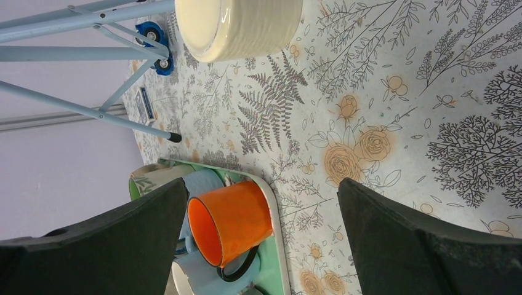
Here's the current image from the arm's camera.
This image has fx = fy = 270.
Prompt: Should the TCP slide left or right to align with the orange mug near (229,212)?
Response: For the orange mug near (229,212), it's left.

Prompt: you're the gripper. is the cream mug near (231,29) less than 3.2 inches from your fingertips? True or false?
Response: false

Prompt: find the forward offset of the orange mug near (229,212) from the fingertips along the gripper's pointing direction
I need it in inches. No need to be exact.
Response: Approximately 2 inches.

